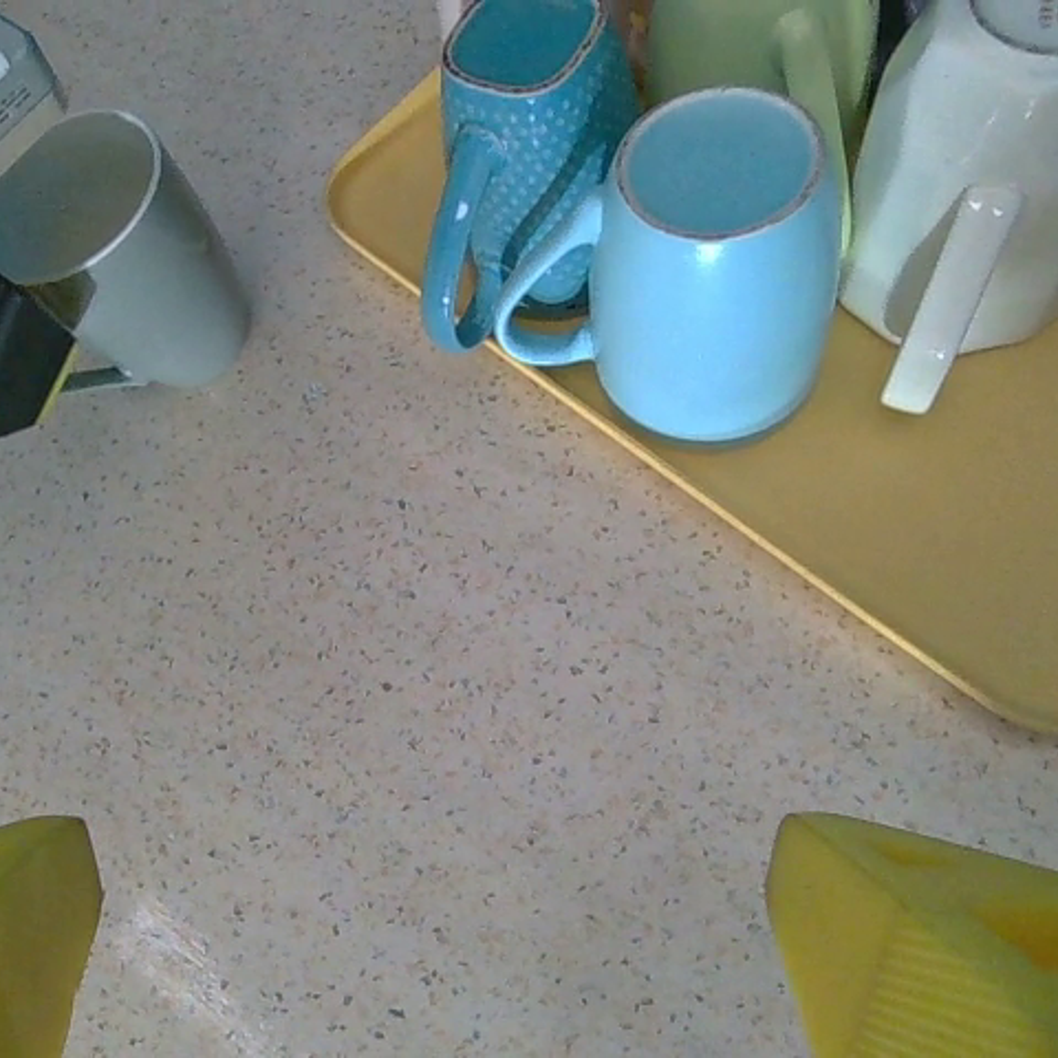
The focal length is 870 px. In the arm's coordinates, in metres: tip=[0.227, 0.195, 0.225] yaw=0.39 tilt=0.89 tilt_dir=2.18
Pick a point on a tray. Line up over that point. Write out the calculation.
Tray: at (944, 574)
Where the gripper would land: (599, 886)
Gap right in the picture ≈ 0.123 m
Gap up in the picture ≈ 0.093 m
Picture right, in the arm's axes = (cos(yaw), sin(yaw)) = (cos(0.39), sin(0.39)) = (0.925, 0.380)
Picture up, in the arm's axes = (-sin(yaw), cos(yaw)) = (-0.380, 0.925)
Move = gap right × picture right + gap up × picture up = 0.123 × (0.925, 0.380) + 0.093 × (-0.380, 0.925) = (0.078, 0.133) m
Target = tip + move = (0.227, 0.195) + (0.078, 0.133) = (0.305, 0.328) m
Distance to move = √(0.078² + 0.133²) = 0.154 m
Lined up before the move (within 0.02 m)? 0.154 ≥ 0.02, so no
